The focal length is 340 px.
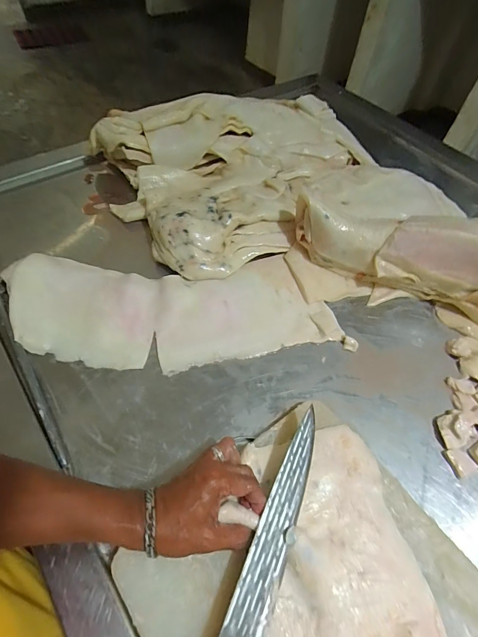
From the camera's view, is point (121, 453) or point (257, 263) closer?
point (121, 453)

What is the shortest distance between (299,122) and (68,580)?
2.606 feet

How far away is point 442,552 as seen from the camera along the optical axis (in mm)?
360

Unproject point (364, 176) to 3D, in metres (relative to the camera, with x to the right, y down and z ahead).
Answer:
(0.252, -0.286, 0.689)

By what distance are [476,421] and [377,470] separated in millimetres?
149

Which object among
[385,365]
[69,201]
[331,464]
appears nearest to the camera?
[331,464]

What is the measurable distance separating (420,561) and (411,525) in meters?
0.032

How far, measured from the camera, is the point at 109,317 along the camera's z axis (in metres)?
0.509

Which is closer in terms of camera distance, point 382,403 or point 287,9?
point 382,403

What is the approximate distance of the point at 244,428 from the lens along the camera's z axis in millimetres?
441

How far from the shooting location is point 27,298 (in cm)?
50.3

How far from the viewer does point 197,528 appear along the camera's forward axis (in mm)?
313

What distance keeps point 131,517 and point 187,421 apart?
0.475 ft

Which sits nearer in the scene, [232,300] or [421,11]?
[232,300]

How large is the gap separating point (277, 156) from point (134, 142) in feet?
0.903

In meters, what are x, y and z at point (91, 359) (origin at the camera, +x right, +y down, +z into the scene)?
(-0.206, 0.057, 0.477)

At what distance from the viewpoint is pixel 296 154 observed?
686 millimetres

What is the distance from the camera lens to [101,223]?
0.638 m

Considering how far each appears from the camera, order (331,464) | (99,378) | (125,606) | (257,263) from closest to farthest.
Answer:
(125,606) → (331,464) → (99,378) → (257,263)

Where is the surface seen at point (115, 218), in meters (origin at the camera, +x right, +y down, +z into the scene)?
(-0.232, -0.189, 0.641)

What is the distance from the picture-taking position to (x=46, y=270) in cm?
53.0

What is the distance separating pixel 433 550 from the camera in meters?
0.360

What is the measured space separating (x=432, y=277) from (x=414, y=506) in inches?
12.51
